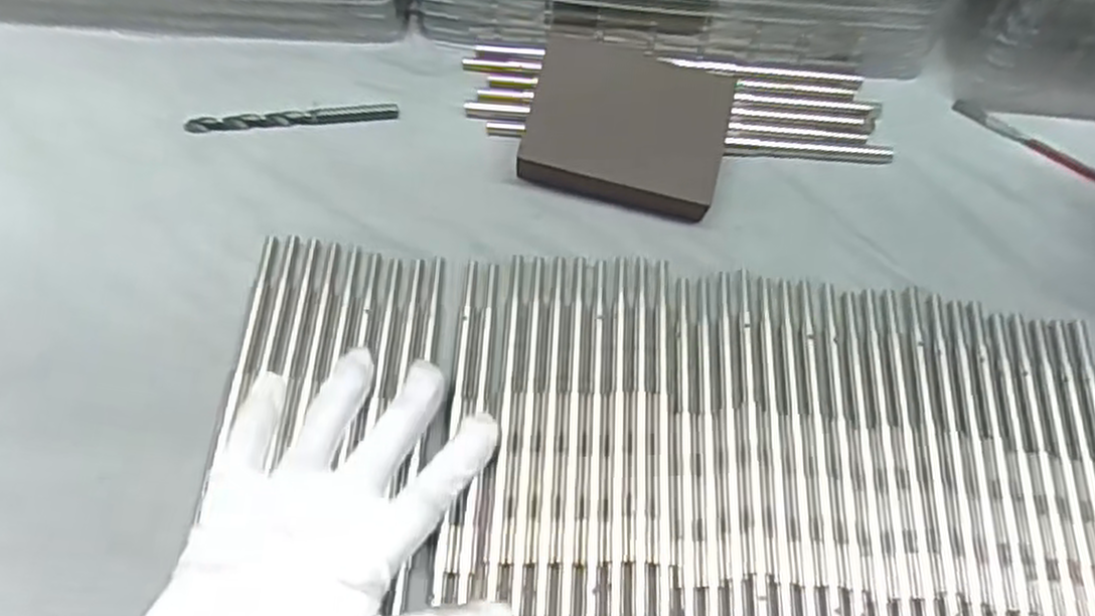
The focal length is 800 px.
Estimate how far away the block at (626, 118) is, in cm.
40.5
